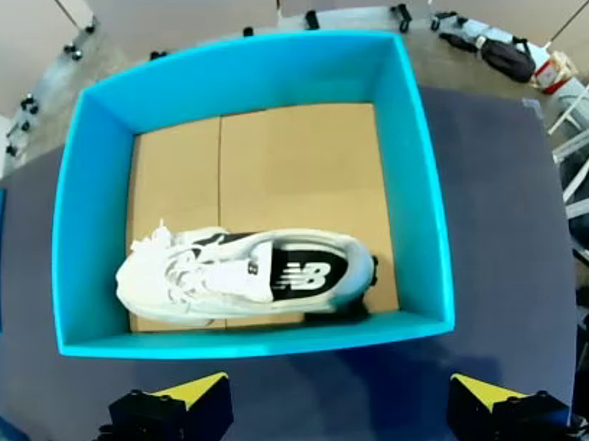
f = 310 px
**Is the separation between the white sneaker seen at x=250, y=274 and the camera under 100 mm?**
No

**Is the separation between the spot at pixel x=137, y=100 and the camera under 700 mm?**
Yes

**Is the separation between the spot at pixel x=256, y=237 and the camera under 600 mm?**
Yes

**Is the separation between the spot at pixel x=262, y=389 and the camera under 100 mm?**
No

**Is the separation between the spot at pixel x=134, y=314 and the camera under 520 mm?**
Yes

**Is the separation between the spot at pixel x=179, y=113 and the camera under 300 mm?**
No

